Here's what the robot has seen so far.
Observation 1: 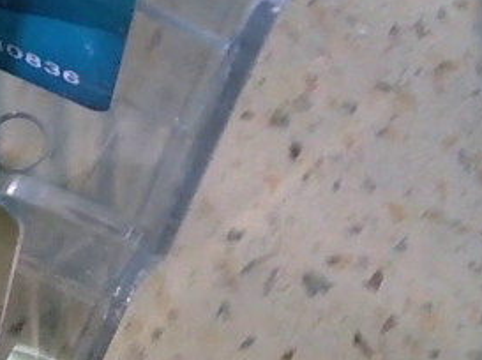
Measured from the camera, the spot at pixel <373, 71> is 11.5cm away.
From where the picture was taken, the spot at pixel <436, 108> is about 11.7cm away.
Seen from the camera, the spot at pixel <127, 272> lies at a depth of 9.9cm.
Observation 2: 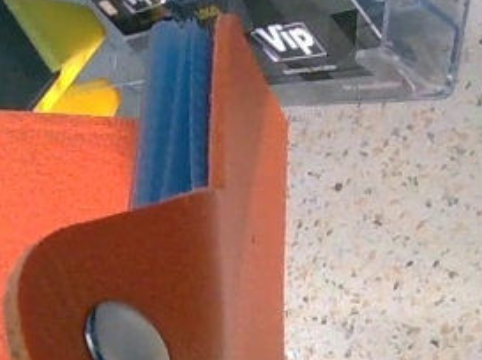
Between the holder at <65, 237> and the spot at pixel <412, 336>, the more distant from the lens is the spot at pixel <412, 336>.
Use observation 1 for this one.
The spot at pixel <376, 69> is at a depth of 11.6cm.
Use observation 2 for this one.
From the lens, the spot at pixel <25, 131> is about 15.1cm away.
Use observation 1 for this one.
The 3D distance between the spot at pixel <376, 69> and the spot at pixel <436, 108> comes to 1.2cm.
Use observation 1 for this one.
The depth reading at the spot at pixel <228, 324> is 10.7cm.
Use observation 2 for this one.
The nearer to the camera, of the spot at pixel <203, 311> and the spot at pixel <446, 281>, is the spot at pixel <203, 311>.
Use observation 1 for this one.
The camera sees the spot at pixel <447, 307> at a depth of 11.4cm.
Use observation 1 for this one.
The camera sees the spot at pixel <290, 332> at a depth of 10.8cm.
